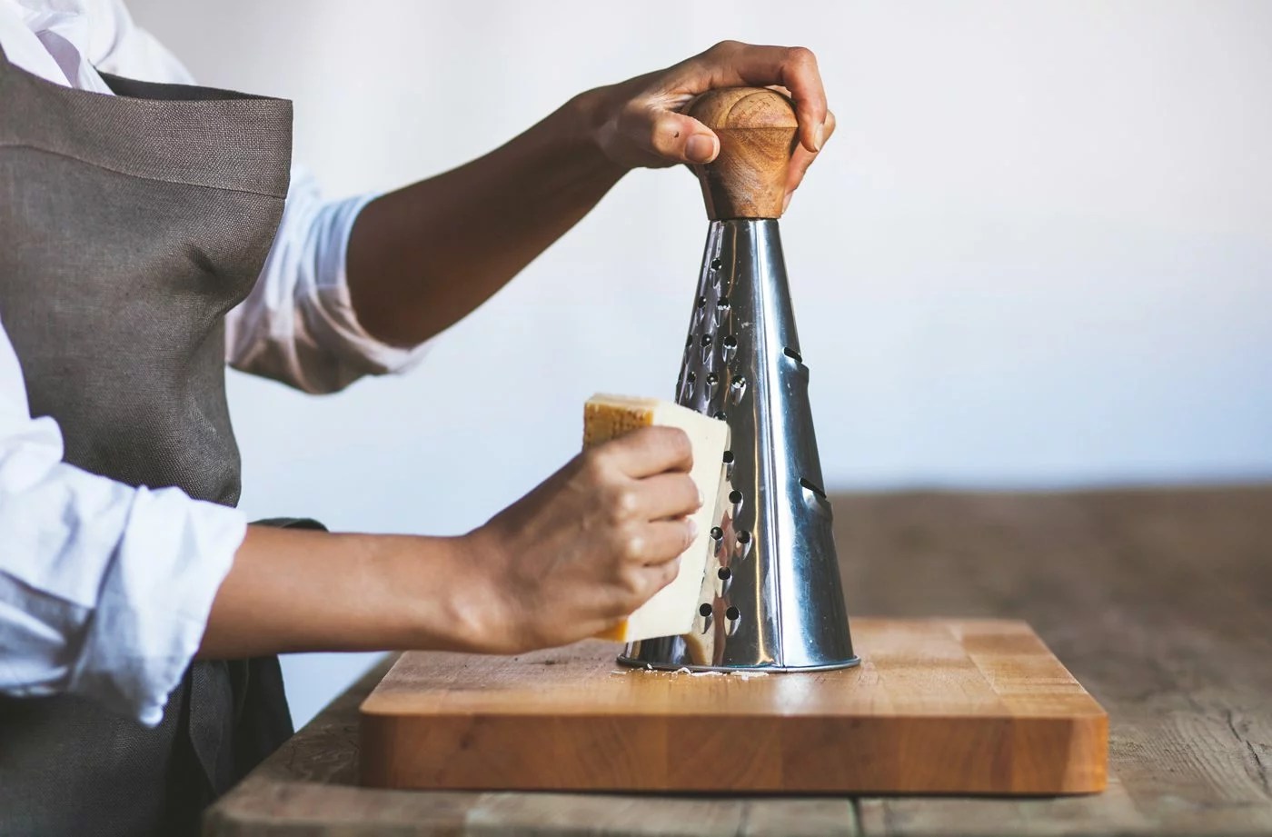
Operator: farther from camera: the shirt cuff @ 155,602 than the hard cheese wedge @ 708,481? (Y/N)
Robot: N
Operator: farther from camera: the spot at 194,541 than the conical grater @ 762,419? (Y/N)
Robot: N
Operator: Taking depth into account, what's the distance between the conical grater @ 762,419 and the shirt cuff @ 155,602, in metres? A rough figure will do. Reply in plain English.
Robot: Taking depth into account, the conical grater @ 762,419 and the shirt cuff @ 155,602 are 0.36 m apart.
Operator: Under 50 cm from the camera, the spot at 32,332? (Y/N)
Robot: N
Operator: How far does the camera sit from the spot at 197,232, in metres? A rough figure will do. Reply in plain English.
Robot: The distance between the lens and the spot at 197,232 is 1.01 m.
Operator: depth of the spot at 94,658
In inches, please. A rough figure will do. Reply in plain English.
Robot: The range from the camera to the spot at 94,658 is 32 in.
